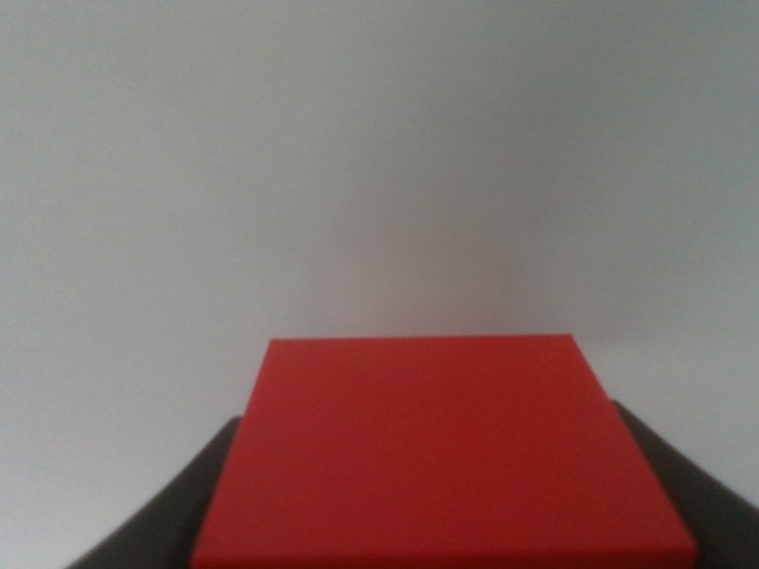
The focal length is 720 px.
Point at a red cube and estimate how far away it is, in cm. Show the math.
Position in the image: (440, 451)
Edges: (230, 452), (641, 452)
Apparent size = 641 − 230 = 411 px
Physical size ≈ 5.6 cm
Distance = focal length × physical size ÷ apparent size = 720 × 5.6 ÷ 411 = 9.8 cm
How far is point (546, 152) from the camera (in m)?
0.146
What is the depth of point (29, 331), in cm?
15.1
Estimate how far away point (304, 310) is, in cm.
15.4
